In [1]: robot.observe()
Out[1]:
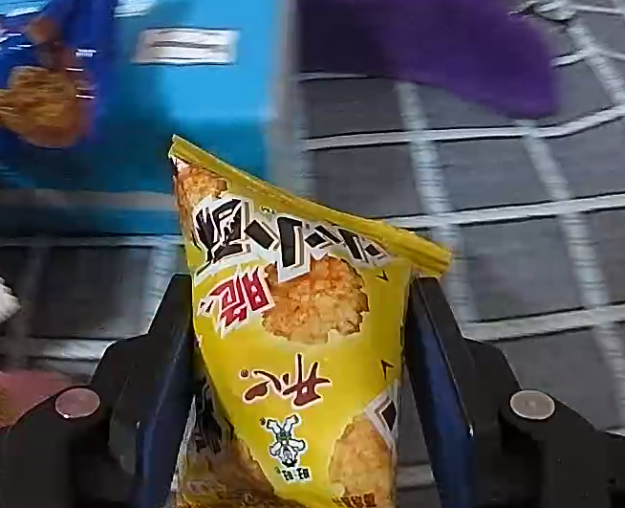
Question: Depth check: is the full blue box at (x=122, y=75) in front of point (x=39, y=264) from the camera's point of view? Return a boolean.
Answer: true

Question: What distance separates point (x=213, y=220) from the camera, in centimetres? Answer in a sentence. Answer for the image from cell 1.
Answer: I'd estimate 10.5 cm.

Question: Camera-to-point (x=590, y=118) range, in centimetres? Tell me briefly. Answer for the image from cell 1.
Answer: Estimated at 20.0 cm.

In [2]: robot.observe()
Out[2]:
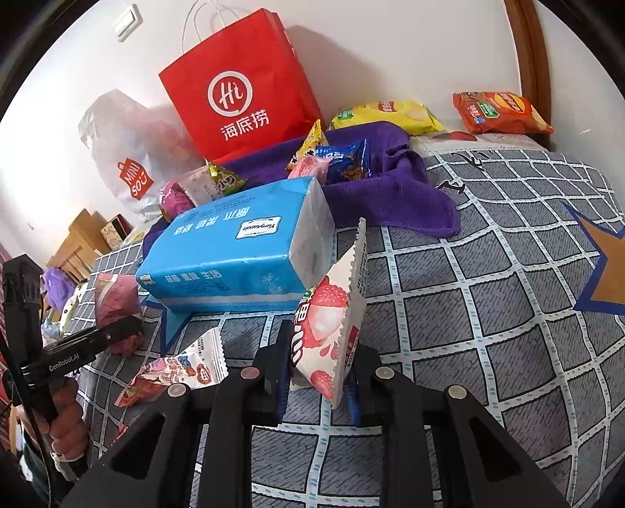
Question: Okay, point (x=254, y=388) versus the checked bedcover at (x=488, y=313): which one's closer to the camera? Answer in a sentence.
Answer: Point (x=254, y=388) is closest.

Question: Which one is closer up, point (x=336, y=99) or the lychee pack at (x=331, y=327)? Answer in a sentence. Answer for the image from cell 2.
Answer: That would be the lychee pack at (x=331, y=327).

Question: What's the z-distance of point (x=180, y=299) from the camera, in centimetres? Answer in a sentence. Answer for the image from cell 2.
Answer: The camera is 17.2 cm from point (x=180, y=299).

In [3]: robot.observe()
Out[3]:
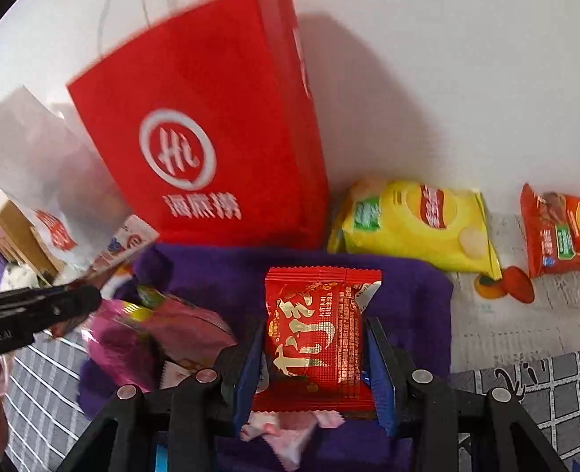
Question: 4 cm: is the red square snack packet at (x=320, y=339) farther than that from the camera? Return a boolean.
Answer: true

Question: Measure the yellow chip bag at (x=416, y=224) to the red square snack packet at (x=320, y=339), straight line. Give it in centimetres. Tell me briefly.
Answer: About 20.4 cm apart.

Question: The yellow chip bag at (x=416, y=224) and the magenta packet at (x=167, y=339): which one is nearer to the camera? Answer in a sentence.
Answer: The magenta packet is the nearer one.

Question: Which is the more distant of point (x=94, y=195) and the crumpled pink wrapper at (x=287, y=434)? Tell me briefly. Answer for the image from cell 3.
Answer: Point (x=94, y=195), by depth.

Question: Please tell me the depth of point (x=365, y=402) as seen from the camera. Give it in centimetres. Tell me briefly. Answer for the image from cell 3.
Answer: 8.7 cm, roughly.

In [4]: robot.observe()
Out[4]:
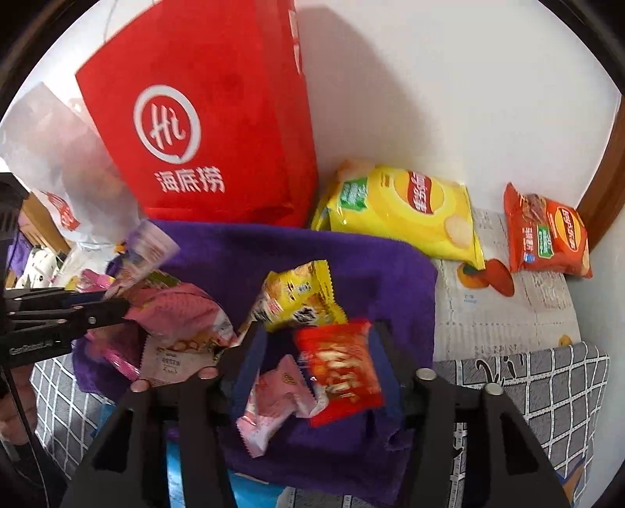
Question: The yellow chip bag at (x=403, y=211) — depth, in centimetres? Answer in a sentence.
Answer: That's 22.5 cm.

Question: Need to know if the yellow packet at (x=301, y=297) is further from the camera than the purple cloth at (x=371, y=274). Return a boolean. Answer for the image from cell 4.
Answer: false

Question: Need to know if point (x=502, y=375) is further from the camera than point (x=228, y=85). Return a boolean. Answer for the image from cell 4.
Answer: true

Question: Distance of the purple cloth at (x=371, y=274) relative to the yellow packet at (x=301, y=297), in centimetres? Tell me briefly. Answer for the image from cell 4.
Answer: Just about 7.6 cm.

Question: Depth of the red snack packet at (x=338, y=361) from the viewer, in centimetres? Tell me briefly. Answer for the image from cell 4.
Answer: 14.2 cm or so.

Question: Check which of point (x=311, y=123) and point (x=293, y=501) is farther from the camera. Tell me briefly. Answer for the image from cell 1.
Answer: Farther: point (x=311, y=123)

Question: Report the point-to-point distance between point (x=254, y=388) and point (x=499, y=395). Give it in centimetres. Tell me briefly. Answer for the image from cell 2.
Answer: About 11.1 cm apart.

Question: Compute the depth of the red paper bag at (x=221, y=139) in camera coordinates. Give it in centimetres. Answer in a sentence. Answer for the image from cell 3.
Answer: I'd say 20.3 cm.

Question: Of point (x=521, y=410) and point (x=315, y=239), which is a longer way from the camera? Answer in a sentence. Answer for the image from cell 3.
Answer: I think point (x=315, y=239).

